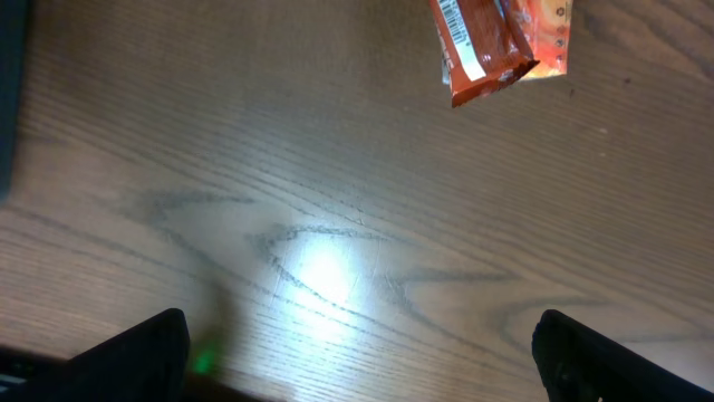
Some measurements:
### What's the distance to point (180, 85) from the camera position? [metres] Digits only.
0.246

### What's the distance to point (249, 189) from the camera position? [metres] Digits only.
0.270

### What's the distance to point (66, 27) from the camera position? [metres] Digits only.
0.234

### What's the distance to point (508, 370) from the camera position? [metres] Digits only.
0.328

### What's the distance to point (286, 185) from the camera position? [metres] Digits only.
0.270

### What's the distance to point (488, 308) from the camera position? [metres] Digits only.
0.307

